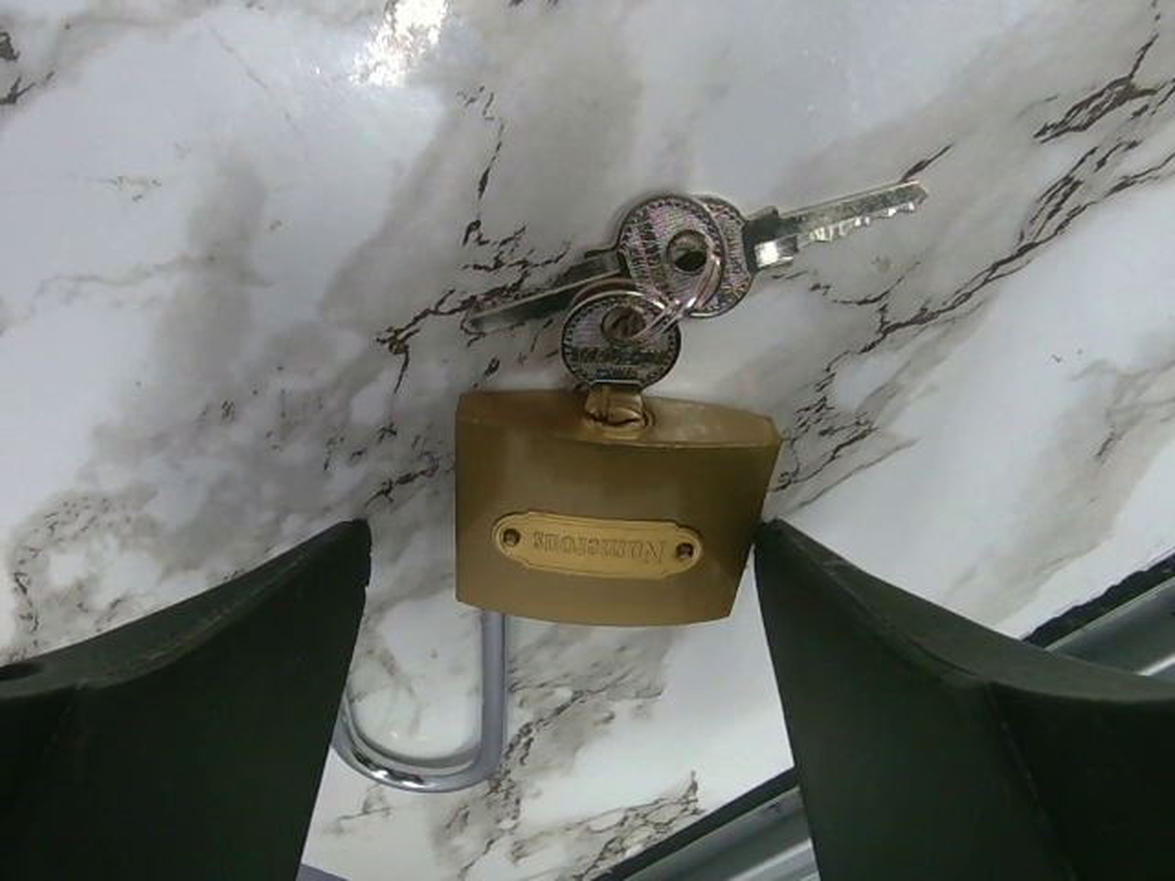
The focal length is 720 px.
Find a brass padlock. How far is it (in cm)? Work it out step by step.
Location: (610, 503)
Endpoints: (458, 504), (762, 504)
Apparent span = 762 - 458 = 304 px
True span ≈ 5.7 cm
Depth = focal length · true span / apparent span = 720 · 5.7 / 304 = 13.5 cm
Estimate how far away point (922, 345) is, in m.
0.13
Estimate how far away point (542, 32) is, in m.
0.10
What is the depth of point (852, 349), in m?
0.13
